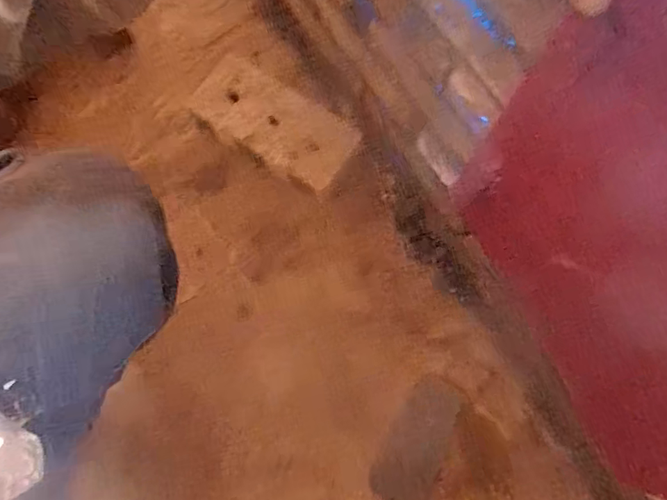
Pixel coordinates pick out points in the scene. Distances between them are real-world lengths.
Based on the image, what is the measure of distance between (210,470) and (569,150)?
59.0 centimetres

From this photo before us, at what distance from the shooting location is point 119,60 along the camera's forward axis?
2.506 ft

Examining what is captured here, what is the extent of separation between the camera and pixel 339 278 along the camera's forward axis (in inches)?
26.94

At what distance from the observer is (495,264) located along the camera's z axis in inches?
26.16

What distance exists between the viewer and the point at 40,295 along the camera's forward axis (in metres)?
0.329

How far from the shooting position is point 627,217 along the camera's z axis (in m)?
0.582

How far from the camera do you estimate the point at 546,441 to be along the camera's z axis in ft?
2.050

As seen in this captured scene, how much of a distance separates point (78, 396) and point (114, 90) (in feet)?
1.794

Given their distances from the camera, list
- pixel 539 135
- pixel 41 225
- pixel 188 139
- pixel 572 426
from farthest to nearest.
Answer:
pixel 188 139 > pixel 572 426 > pixel 539 135 > pixel 41 225

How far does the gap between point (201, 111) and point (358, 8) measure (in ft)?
0.911

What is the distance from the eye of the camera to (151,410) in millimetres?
658

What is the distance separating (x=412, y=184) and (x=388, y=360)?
248mm

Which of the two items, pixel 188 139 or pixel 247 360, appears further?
pixel 188 139

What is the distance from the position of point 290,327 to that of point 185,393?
160mm

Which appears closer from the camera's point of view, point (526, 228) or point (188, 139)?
point (526, 228)

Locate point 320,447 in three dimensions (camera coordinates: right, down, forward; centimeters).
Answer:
(-1.5, 25.2, 63.2)

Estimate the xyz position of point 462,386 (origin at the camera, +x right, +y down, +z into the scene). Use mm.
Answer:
(171, 180, 642)

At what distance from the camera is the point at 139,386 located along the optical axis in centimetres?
66.5

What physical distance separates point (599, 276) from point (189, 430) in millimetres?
571

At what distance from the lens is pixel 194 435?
649 mm

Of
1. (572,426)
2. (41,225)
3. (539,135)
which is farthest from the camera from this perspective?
(572,426)

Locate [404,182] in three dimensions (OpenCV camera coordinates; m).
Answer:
(0.103, -0.097, 0.700)

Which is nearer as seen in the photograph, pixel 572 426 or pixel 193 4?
pixel 572 426
